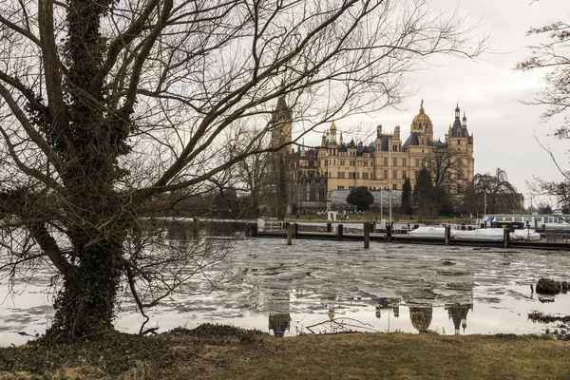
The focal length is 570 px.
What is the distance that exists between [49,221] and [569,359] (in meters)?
7.04

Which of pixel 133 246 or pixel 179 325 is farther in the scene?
pixel 179 325

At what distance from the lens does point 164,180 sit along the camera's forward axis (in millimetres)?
8055

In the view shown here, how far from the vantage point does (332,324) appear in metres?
11.5

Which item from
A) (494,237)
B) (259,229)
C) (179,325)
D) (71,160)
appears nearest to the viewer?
(71,160)

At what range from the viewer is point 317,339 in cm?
890

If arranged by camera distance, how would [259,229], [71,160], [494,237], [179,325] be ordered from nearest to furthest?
[71,160] < [179,325] < [494,237] < [259,229]

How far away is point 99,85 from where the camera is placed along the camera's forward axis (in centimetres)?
838

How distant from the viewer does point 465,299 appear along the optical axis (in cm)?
1516

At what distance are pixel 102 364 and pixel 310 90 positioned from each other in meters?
4.79

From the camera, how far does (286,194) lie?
50719mm

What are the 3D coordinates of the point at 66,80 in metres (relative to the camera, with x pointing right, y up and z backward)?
(-3.05, 1.53, -7.98)

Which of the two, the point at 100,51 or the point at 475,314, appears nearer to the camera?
the point at 100,51

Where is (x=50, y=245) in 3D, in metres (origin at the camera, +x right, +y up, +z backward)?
(-3.37, -0.80, -8.23)

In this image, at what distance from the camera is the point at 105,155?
25.2 feet

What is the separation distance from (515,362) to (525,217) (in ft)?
217

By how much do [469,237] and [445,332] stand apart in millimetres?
36287

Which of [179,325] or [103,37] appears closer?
[103,37]

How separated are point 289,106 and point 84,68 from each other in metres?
3.03

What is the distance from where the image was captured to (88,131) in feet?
26.7

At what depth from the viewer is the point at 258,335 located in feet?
30.6

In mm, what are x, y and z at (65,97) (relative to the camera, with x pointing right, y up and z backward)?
(-3187, 1342, -8281)

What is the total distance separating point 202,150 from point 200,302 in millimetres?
7059
